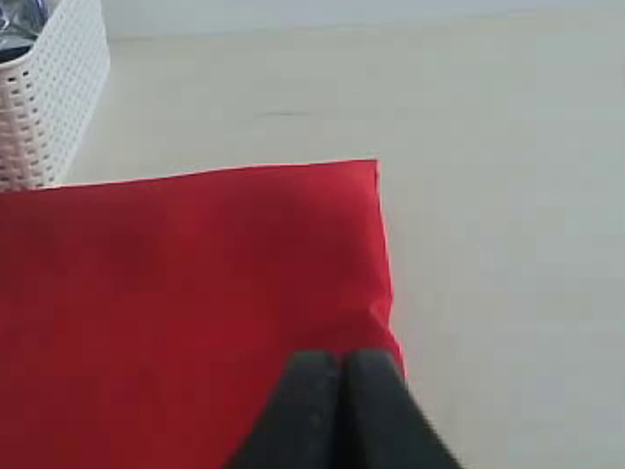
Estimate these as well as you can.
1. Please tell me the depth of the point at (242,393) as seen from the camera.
Maybe 0.363 meters.
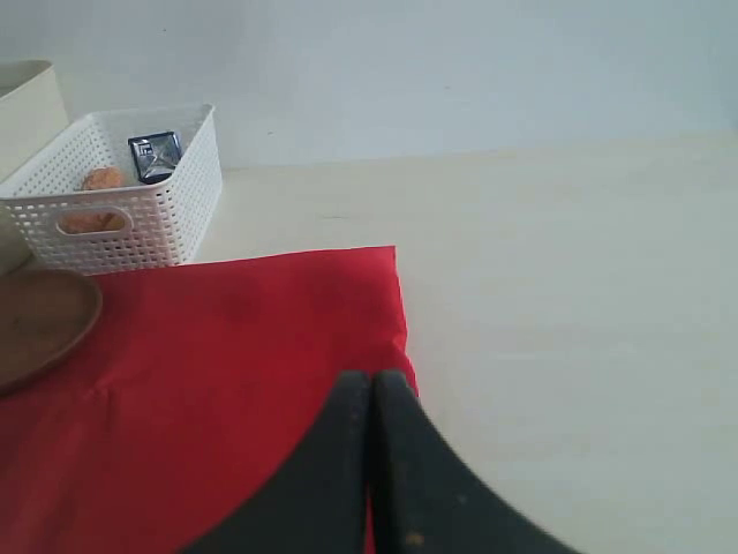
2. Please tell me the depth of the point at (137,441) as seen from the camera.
Maybe 0.340 meters.
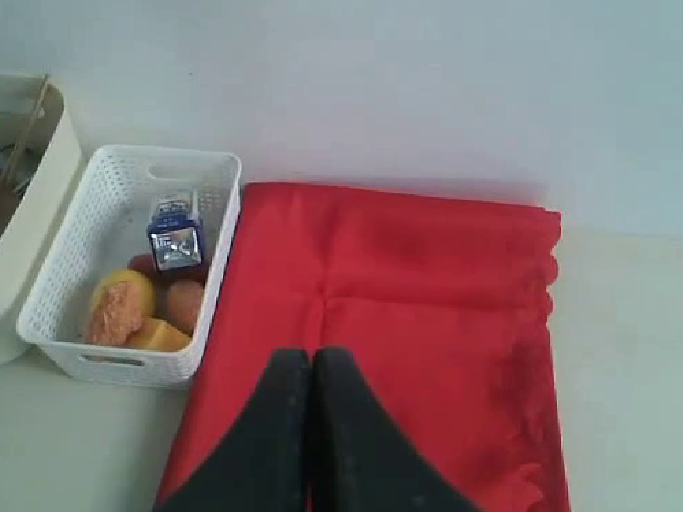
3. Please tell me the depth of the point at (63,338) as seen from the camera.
Maybe 0.604 meters.
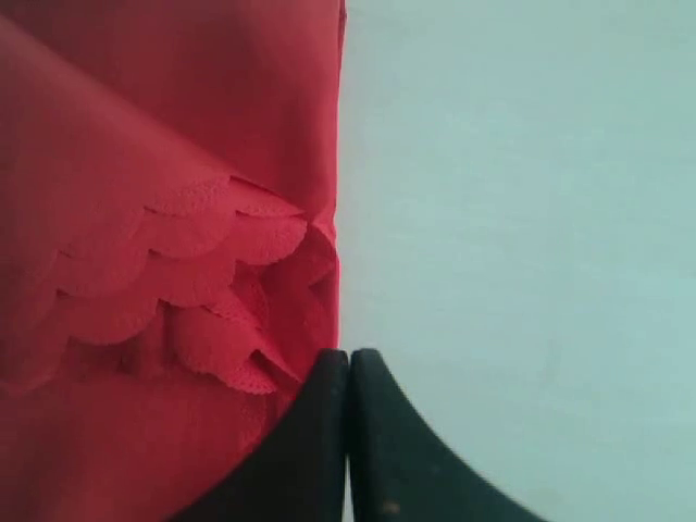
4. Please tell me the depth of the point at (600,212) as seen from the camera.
Maybe 0.265 meters.
